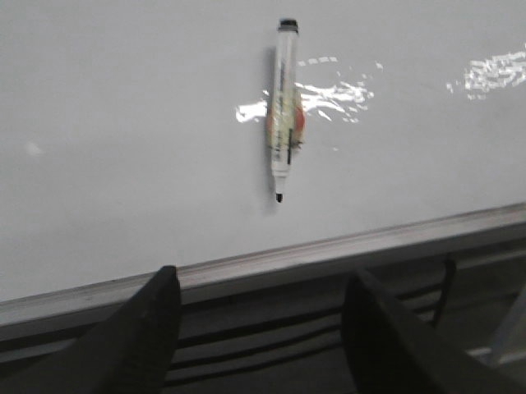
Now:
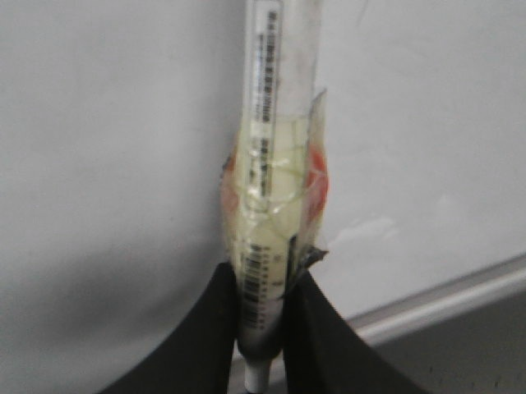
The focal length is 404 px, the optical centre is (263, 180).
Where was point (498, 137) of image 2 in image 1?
[398, 158]
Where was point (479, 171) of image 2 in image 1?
[390, 174]
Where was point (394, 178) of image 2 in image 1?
[351, 168]
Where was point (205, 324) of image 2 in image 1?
on the gripper
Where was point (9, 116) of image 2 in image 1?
[209, 107]
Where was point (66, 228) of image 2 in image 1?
[211, 158]
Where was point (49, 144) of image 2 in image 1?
[218, 121]
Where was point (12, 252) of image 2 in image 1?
[188, 163]
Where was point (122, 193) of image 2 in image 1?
[237, 147]
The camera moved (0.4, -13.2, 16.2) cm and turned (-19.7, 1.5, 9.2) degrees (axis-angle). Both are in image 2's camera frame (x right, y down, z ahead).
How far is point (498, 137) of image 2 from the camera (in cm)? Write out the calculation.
Same point in image 1: (398, 158)
Lens distortion: small
Corrected for the turn = (398, 158) rotated by (19.7, -1.5, -9.2) degrees = (381, -12)
Disparity in y = -12 - 137 = -149 px
Pixels from centre = -12 - 180 = -192 px
Depth = (focal length * move down - pixels from centre * move ahead) / disparity = (404 * (-13.2) - (-192) * 16.2) / (-149) = (-5332.8 - (-3110.4)) / (-149) = -2222.4 / (-149) = 14.9 cm
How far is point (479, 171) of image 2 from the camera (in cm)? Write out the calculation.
Same point in image 1: (390, 174)
Lens distortion: small
Corrected for the turn = (390, 174) rotated by (19.7, -1.5, -9.2) degrees = (373, 8)
Disparity in y = 8 - 171 = -163 px
Pixels from centre = 8 - 180 = -172 px
Depth = (focal length * move down - pixels from centre * move ahead) / disparity = (404 * (-13.2) - (-172) * 16.2) / (-163) = (-5332.8 - (-2786.4)) / (-163) = -2546.4 / (-163) = 15.6 cm
